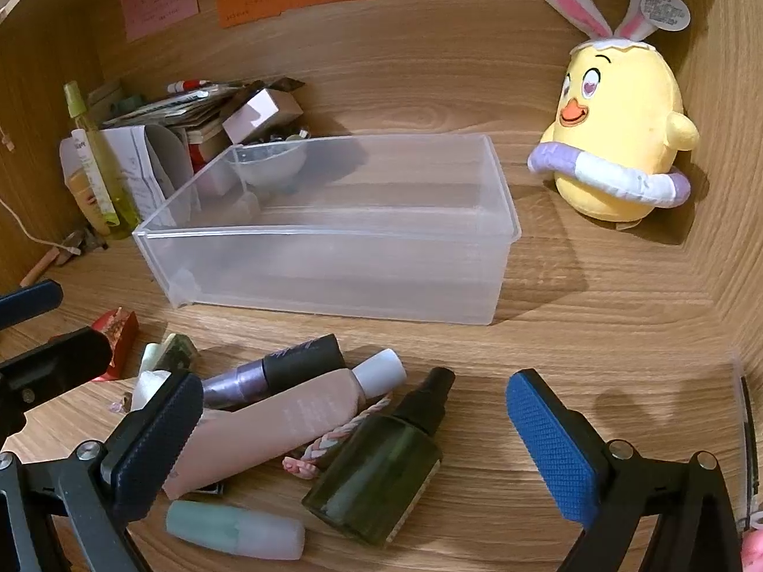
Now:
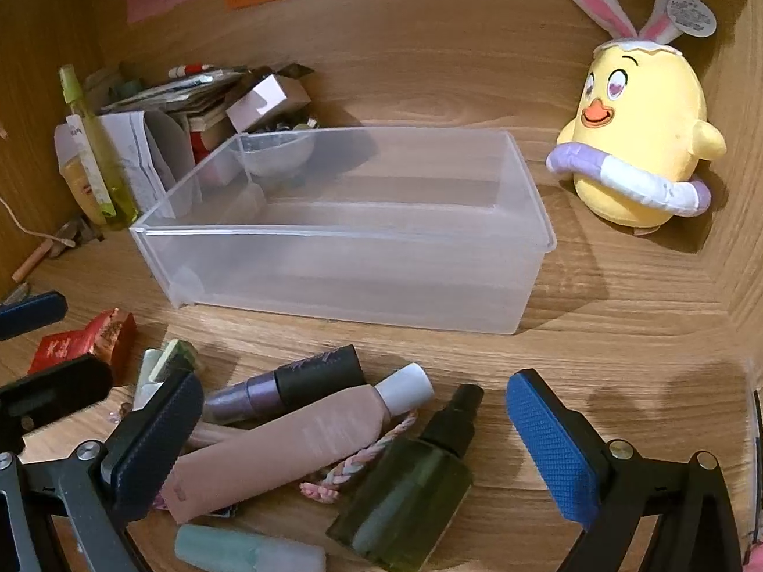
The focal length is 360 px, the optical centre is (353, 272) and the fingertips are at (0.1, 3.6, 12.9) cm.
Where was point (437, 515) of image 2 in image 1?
[406, 489]
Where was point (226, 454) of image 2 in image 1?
[212, 434]
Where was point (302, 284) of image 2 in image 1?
[291, 283]
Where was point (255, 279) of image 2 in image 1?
[247, 278]
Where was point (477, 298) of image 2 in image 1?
[454, 292]
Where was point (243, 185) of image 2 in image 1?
[238, 194]
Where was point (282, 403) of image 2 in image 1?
[268, 388]
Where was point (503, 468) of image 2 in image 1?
[475, 449]
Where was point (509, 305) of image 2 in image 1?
[485, 297]
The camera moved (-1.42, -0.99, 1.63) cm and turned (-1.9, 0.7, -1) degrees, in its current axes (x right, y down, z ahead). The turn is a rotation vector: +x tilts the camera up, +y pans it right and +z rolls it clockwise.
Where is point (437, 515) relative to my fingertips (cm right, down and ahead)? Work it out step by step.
Same point in image 1: (406, 489)
Lens distortion: too large to triangulate
Estimated depth ~ 11.1 cm
Right of the camera ~ 3.2 cm
Down from the camera ~ 9.3 cm
Offset = (right, down, depth) - fingertips = (3.2, 9.3, 11.1) - (0.1, 3.6, 12.9) = (3.1, 5.7, -1.8) cm
Between the fingers? no
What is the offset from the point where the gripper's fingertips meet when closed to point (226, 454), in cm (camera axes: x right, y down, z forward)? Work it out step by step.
Same point in image 1: (212, 434)
Lens distortion: too large to triangulate
Estimated depth ~ 14.5 cm
Right of the camera ~ -6.0 cm
Down from the camera ~ 8.5 cm
Offset = (right, down, depth) - fingertips = (-6.0, 8.5, 14.5) - (0.1, 3.6, 12.9) = (-6.1, 4.9, 1.6) cm
Between the fingers? no
